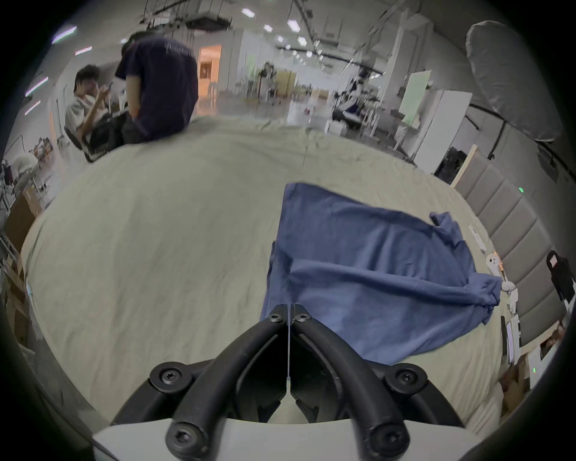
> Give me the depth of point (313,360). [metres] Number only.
0.067
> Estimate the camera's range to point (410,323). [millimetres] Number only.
190
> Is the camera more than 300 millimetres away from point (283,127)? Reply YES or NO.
YES.
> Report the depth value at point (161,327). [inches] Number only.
5.5
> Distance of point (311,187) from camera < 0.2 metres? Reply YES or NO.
NO.
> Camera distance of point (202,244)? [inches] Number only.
9.0
